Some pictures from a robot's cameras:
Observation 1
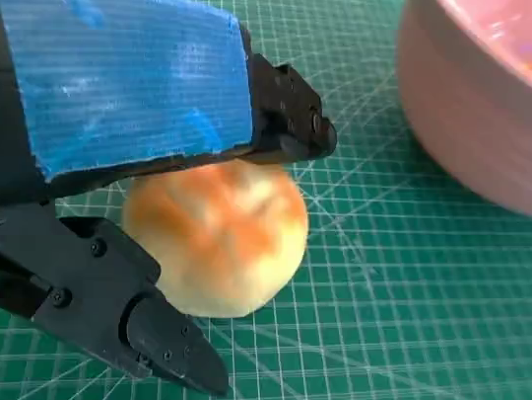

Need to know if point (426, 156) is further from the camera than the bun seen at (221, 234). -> yes
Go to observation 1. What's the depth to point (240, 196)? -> 13.0 cm
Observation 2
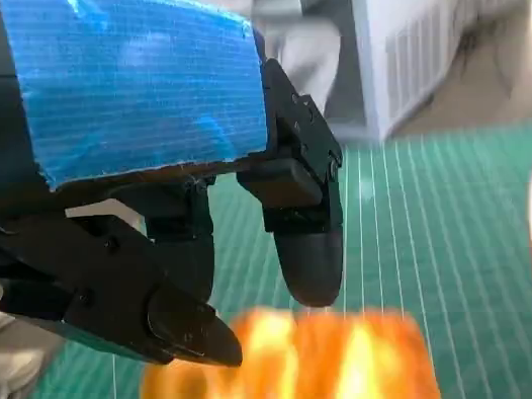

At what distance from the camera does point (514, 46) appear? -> 212.5 cm
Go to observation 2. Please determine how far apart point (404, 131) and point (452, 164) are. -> 150.1 cm
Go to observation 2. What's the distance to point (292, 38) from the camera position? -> 126.0 cm
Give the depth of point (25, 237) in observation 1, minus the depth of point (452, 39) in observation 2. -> -189.3 cm
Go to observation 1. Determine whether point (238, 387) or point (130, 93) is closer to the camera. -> point (130, 93)
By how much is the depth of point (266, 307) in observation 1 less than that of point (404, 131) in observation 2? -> 152.6 cm
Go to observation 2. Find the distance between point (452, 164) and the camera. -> 29.1 cm
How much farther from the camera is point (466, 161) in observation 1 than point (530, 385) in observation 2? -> 3.5 cm
